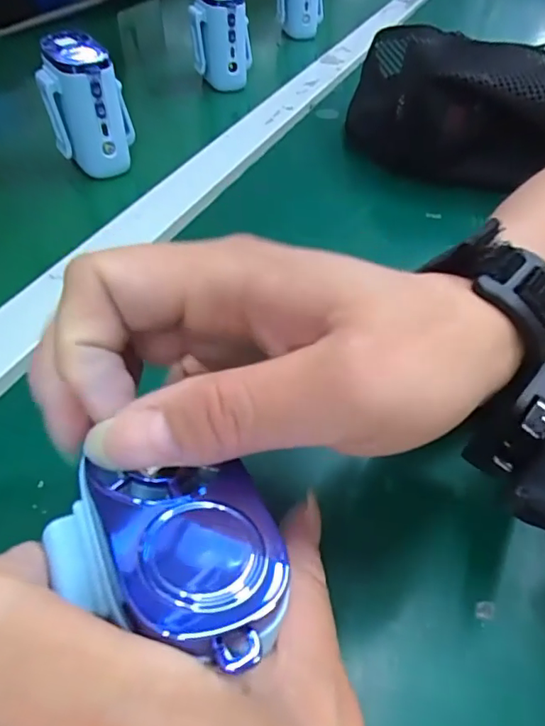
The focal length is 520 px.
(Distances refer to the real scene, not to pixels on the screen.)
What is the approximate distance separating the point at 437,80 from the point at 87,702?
401 millimetres

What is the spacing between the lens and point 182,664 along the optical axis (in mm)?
93

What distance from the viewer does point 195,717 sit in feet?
0.282

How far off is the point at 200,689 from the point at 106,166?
1.272 ft

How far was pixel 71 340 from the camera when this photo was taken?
0.125m

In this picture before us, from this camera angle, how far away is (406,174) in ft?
1.357

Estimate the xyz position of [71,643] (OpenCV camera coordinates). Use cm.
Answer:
(-3.4, 4.7, 8.9)

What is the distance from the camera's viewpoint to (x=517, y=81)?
13.86 inches

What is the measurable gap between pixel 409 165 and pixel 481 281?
29.1cm

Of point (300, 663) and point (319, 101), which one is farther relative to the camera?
point (319, 101)

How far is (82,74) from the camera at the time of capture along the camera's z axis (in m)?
0.352

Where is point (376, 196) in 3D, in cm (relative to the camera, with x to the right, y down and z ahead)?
(7.9, -12.7, 39.9)

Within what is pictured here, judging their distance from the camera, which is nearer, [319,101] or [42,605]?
[42,605]

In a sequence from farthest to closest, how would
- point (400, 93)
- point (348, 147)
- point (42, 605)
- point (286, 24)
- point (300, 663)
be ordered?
point (286, 24), point (348, 147), point (400, 93), point (300, 663), point (42, 605)

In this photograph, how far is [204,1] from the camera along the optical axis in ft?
1.627

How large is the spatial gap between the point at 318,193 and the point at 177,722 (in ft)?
1.235

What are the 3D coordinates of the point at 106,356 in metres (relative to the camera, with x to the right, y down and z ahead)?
(-0.041, -0.002, 0.130)

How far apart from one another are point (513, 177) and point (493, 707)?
1.133ft

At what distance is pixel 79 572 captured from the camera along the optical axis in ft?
0.377

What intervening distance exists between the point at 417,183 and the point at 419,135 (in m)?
0.035

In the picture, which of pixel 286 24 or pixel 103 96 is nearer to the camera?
pixel 103 96

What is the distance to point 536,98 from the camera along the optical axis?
343 mm

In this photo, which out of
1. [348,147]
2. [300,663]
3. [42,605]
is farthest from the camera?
[348,147]
